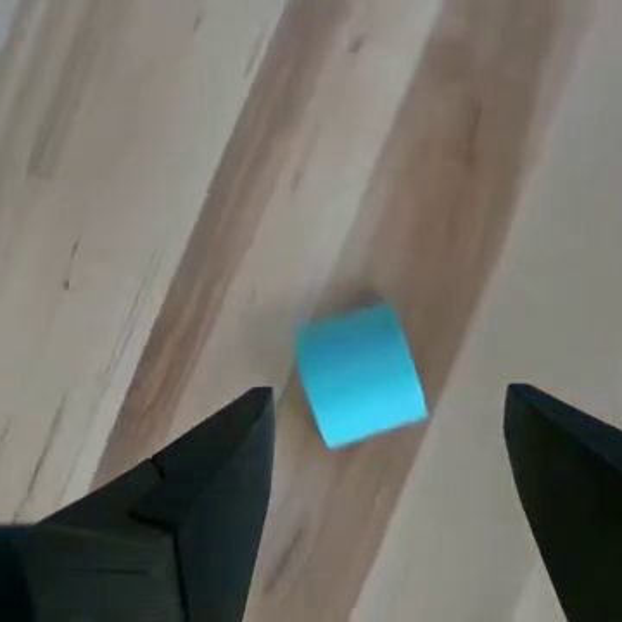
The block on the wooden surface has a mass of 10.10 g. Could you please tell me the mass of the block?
10.10 g
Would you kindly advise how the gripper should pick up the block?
Line the fingers up with two opposite sides of the block and close them gently before lifting.
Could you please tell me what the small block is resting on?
The block is resting on a wooden surface.
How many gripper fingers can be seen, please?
Two fingers
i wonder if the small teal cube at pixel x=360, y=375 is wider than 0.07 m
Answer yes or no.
No.
